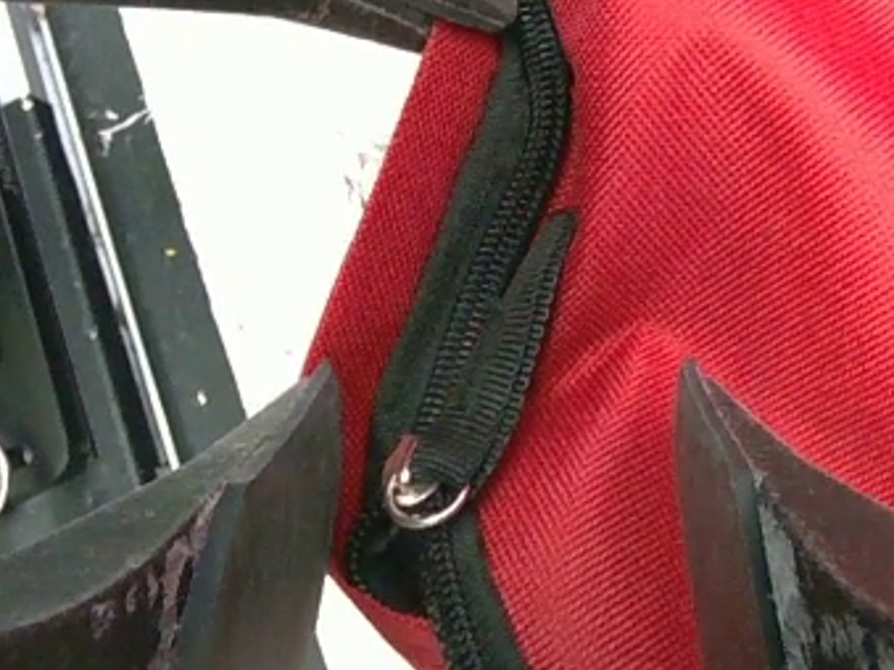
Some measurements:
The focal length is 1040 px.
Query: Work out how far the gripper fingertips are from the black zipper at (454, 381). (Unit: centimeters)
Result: Approximately 0.8 centimeters.
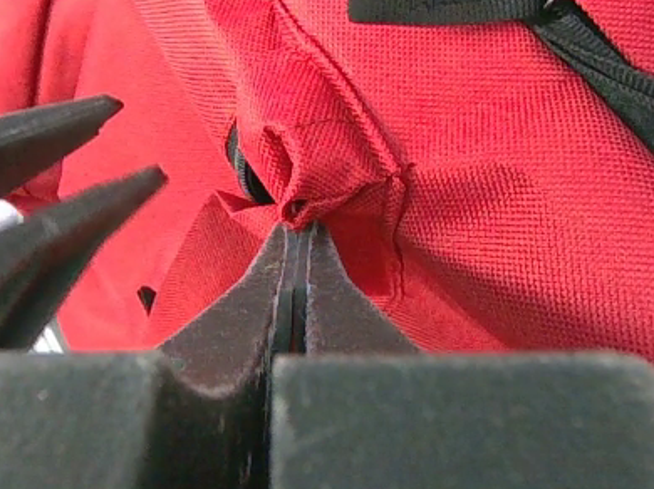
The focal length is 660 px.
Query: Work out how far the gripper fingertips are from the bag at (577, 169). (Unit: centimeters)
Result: Approximately 6.1 centimeters.
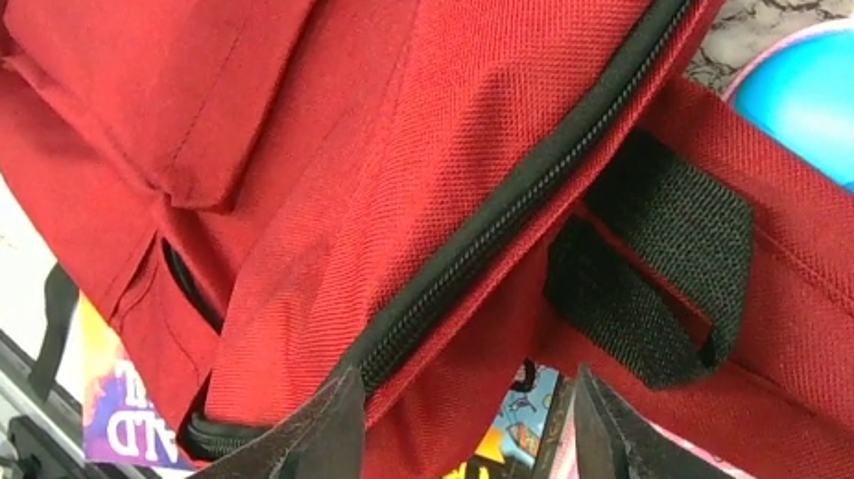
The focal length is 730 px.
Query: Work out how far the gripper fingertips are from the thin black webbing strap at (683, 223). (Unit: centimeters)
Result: Approximately 6.6 centimeters.
